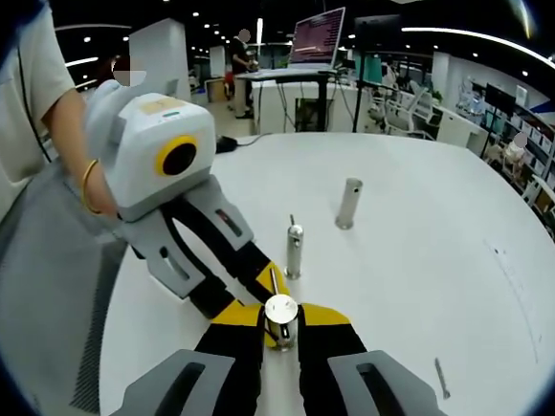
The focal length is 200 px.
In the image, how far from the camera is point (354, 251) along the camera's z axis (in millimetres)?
219

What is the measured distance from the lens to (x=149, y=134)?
2.96 inches

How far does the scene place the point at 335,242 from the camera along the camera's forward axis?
232 mm

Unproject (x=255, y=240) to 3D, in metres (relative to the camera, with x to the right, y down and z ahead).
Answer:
(-0.026, 0.038, 0.237)

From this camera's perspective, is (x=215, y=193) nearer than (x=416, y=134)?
Yes

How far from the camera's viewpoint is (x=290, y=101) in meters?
1.768

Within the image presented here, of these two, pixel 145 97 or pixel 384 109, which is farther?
pixel 384 109

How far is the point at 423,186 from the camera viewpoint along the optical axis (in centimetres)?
33.3

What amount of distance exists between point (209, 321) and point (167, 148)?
0.152 m

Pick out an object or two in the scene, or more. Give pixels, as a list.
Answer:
- lit monitor (317,38)

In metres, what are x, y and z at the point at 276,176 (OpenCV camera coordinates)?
(-0.002, -0.055, 0.348)

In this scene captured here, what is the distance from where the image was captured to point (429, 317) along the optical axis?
0.143 metres

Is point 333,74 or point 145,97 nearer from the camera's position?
point 145,97

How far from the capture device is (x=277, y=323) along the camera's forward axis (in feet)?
0.330

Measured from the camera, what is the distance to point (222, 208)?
14.7 cm

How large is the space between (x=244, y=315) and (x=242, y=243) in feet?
0.184

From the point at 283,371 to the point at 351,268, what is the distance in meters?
0.127

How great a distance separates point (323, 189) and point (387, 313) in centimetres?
20.7
